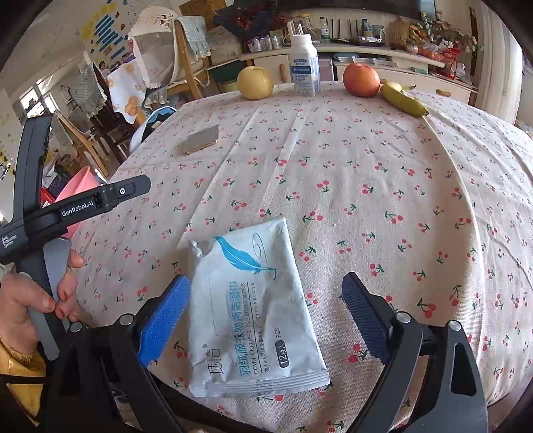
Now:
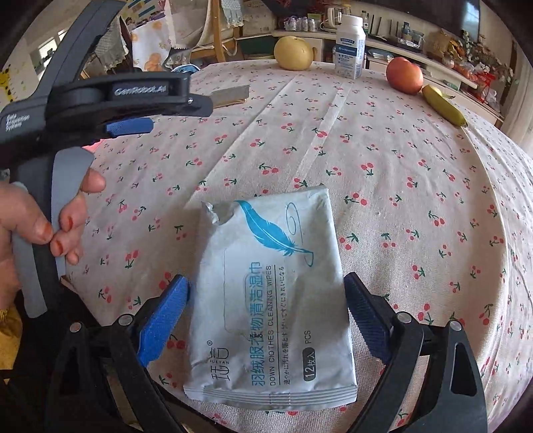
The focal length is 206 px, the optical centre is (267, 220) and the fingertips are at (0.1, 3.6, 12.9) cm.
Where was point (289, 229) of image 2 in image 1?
[255, 253]
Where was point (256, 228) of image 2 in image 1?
[230, 256]
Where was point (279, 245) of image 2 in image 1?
[249, 267]
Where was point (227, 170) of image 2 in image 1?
[206, 210]
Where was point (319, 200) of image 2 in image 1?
[277, 228]
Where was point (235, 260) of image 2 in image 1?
[217, 282]
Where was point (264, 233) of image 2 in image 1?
[237, 260]
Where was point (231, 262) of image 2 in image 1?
[214, 284]
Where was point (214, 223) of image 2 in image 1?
[199, 256]
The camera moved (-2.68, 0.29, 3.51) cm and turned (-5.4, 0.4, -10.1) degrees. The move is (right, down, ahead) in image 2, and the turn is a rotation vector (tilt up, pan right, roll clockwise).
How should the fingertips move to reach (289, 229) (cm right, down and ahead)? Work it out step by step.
In image 1: (255, 253)
Lens distortion: small
Corrected for the turn = (255, 253) rotated by (5.4, -0.4, 10.1) degrees = (250, 231)
Disparity in x = 250 - 289 = -39 px
Pixels from centre = 250 - 267 = -17 px
Depth = (focal length * move right - pixels from centre * move ahead) / disparity = (206 * (-2.68) - (-17) * 3.51) / (-39) = (-552.08 - (-59.67)) / (-39) = -492.41 / (-39) = 12.6 cm
Right of the camera = (x - centre x) * depth / focal length = (289 - 267) * 12.6 / 206 = 1.3 cm
Down from the camera = (y - centre y) * depth / focal length = (229 - 220) * 12.6 / 206 = 0.6 cm
From the fingertips = (right, down, depth) - fingertips = (1.3, 0.6, 12.6) - (0.1, 3.6, 12.9) = (1.2, -3.0, -0.3) cm
Would the fingertips close on that exact spot? no
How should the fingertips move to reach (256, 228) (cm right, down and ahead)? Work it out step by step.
In image 1: (230, 256)
Lens distortion: small
Corrected for the turn = (230, 256) rotated by (5.4, -0.4, 10.1) degrees = (225, 229)
Disparity in x = 225 - 256 = -31 px
Pixels from centre = 225 - 267 = -42 px
Depth = (focal length * move right - pixels from centre * move ahead) / disparity = (206 * (-2.68) - (-42) * 3.51) / (-31) = (-552.08 - (-147.42)) / (-31) = -404.66 / (-31) = 13.1 cm
Right of the camera = (x - centre x) * depth / focal length = (256 - 267) * 13.1 / 206 = -0.7 cm
Down from the camera = (y - centre y) * depth / focal length = (228 - 220) * 13.1 / 206 = 0.5 cm
From the fingertips = (right, down, depth) - fingertips = (-0.7, 0.5, 13.1) - (0.1, 3.6, 12.9) = (-0.8, -3.1, 0.2) cm
Would the fingertips close on that exact spot? no
